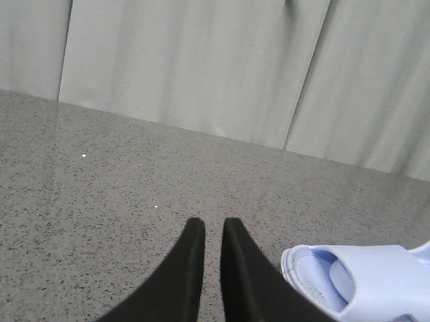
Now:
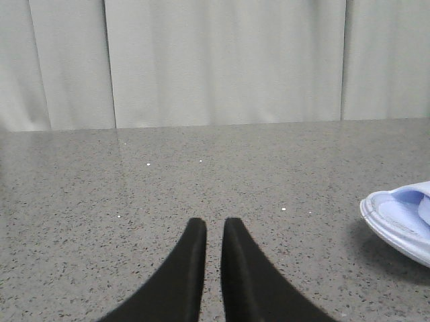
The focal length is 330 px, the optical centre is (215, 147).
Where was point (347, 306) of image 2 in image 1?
out of view
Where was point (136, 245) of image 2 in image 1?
[49, 254]
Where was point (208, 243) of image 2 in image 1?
[127, 267]
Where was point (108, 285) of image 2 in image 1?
[8, 299]
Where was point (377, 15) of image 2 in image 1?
[340, 64]
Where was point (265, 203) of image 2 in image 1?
hidden
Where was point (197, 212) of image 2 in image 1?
[123, 227]
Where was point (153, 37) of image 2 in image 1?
[122, 19]
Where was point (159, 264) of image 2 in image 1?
[70, 283]
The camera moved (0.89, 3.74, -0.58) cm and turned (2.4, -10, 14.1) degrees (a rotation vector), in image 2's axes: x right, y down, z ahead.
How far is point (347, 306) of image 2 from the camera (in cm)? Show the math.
Match in image 1: out of view, so can't triangulate
Depth by eye ≈ 21.8 cm
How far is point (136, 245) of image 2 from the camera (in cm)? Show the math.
Match in image 1: (49, 254)
Lens distortion: small
Corrected for the turn = (49, 254) rotated by (-2.4, 10, -14.1) degrees = (144, 291)
Disparity in y = 291 - 245 = 46 px
Pixels from centre = 291 - 147 = 144 px
Depth = (focal length × move down - pixels from centre × move ahead) / disparity = (330 × 3.74 - 144 × (-0.58)) / 46 = (1234.2 - (-83.52)) / 46 = 1317.72 / 46 = 28.6 cm
